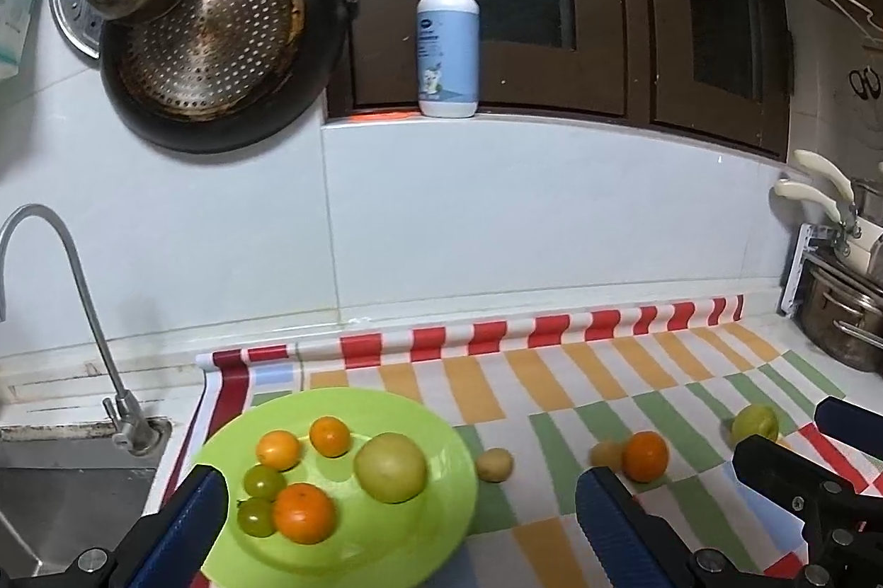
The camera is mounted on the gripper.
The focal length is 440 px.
Q1. Looking at the front of a transparency of this image, is the green apple on the left or right of the small brown fruit at <493, 465>? Answer in JSON.
A1. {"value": "right"}

Q2. Suppose the green apple is pushed on its left side, camera view. Does it slide toward the small brown fruit at <493, 465>? Answer in JSON.
A2. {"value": "no"}

